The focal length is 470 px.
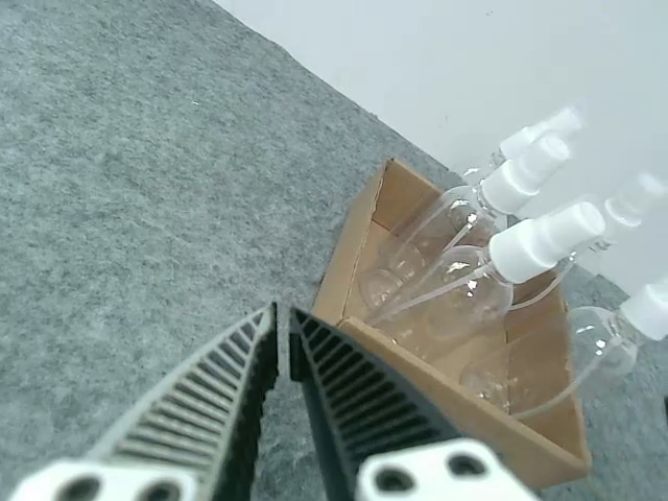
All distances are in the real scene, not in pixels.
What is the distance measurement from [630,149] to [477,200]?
0.885 ft

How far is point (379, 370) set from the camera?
10.4 centimetres

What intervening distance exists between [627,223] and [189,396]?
0.280m

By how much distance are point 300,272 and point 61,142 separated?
13.6 centimetres

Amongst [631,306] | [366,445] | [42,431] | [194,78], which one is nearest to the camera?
[366,445]

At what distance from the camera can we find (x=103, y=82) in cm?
26.7

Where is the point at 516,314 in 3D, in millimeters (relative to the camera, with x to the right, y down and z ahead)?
(126, 41, 326)

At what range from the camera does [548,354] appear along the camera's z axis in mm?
294

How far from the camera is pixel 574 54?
1.255 ft

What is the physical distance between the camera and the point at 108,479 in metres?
0.070

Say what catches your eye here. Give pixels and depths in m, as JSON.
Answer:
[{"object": "box", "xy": [340, 273], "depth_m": 0.252}]

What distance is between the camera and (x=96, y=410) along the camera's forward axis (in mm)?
177

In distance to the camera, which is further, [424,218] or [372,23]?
[372,23]

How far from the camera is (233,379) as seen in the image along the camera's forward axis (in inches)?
3.96

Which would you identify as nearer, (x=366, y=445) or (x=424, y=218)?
(x=366, y=445)

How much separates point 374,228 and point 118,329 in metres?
0.188

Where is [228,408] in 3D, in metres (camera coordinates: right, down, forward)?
(-0.020, 0.030, 0.092)

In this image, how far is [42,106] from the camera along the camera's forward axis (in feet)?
0.782
